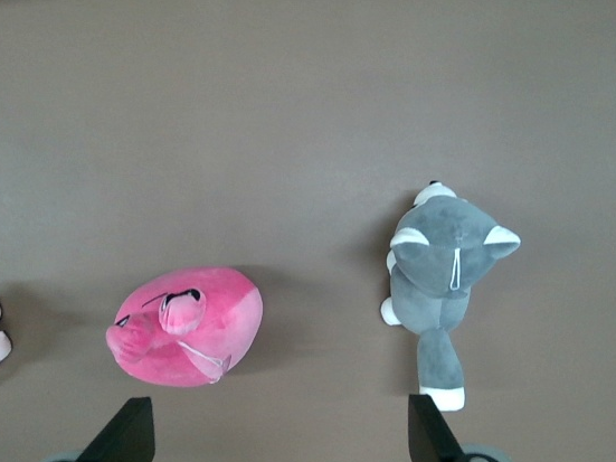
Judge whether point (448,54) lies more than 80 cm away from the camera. no
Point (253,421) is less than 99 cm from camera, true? yes
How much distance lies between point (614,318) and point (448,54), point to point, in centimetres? approximately 44.9 cm
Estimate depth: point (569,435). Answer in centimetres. approximately 61.9 cm
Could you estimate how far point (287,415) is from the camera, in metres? approximately 0.624 m
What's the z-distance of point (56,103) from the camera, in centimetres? approximately 61.8 cm
